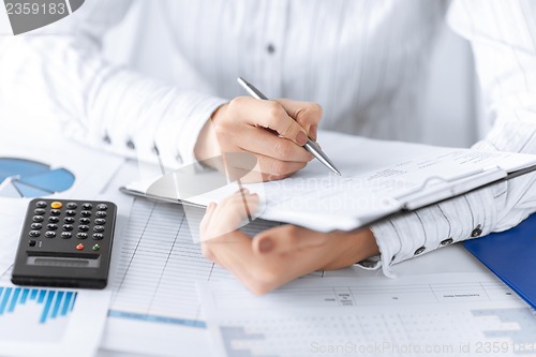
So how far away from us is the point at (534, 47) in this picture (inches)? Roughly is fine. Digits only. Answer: 47
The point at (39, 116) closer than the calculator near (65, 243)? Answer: no
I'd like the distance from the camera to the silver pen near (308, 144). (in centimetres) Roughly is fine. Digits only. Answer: 101
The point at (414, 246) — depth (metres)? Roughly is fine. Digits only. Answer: 0.96
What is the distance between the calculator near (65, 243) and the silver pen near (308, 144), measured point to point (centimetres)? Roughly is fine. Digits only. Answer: 26
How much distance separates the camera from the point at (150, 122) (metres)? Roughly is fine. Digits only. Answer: 1.15
